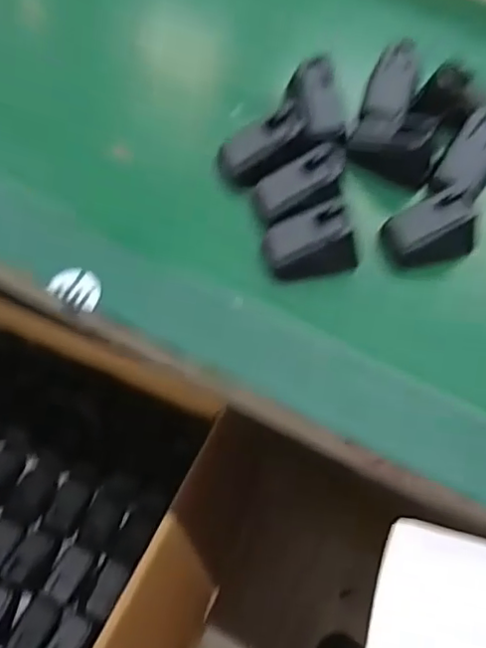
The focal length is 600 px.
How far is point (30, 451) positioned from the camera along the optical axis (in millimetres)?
718

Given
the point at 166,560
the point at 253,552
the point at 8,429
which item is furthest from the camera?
the point at 253,552

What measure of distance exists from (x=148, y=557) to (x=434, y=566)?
35.2 centimetres

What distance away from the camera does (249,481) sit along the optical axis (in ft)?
2.539

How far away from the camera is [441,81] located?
502 millimetres

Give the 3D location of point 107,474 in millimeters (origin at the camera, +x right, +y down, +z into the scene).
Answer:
(-168, 190, 736)

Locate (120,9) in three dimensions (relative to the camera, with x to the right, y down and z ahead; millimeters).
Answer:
(-257, -660, 1334)

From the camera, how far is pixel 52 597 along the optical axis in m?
0.642

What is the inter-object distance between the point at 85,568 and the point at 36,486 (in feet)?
0.383

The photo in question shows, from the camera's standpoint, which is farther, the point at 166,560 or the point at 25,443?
the point at 25,443

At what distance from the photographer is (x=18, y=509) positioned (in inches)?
27.40

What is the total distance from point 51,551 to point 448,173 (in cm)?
57.1

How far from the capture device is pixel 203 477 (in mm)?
735

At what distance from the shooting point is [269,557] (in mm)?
801

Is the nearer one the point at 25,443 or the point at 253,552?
the point at 25,443

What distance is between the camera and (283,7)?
4.240 feet

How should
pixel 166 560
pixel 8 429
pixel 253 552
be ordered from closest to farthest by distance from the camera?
pixel 166 560 < pixel 8 429 < pixel 253 552

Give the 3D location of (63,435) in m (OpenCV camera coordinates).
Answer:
(-0.222, 0.141, 0.734)

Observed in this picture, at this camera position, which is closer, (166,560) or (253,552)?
(166,560)

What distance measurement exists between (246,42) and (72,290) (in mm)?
1160

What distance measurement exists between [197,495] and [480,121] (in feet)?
1.706

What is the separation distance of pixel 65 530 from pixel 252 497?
0.241m

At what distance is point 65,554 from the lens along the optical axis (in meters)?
0.679
